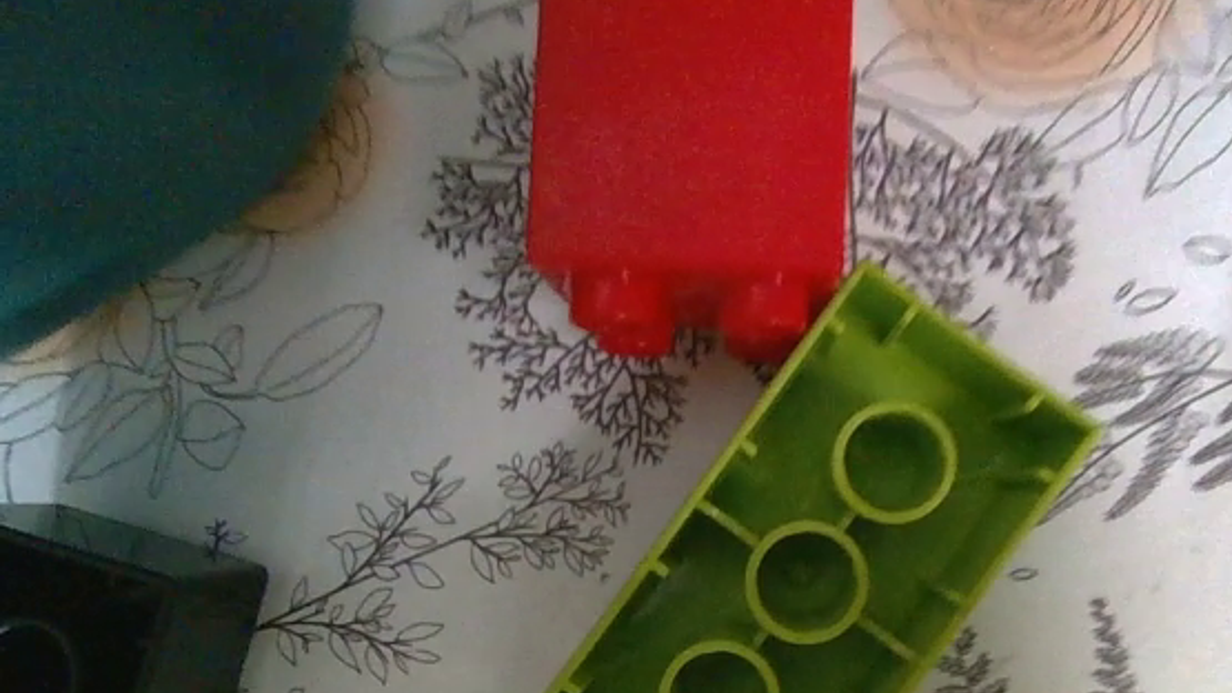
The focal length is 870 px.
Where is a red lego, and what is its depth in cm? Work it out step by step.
Position in the image: (693, 127)
Edges: (532, 142), (851, 152)
Apparent span = √((851 - 532)² + (152 - 142)²) = 319 px
Real span ≈ 3.2 cm
Depth = focal length · real span / apparent span = 870 · 3.2 / 319 = 8.7 cm
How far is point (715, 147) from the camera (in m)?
0.085
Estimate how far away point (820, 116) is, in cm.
8.4
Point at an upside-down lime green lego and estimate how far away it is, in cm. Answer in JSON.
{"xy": [811, 585], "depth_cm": 10.0}
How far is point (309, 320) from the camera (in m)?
0.119
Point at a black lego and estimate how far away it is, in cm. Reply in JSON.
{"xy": [101, 660], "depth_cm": 9.5}
